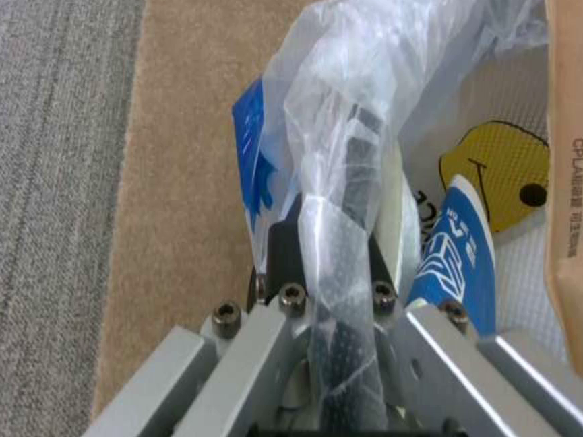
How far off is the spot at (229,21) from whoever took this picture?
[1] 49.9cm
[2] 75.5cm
[1]

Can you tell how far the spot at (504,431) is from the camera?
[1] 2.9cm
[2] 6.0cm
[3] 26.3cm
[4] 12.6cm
[2]

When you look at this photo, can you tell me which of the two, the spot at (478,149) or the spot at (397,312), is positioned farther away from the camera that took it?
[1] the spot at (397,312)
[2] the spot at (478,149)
[2]

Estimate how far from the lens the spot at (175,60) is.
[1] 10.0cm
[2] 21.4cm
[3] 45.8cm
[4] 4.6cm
[3]

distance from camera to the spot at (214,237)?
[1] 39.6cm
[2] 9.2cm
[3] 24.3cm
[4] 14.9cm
[1]

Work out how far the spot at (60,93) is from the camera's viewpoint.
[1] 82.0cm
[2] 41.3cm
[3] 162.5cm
[2]

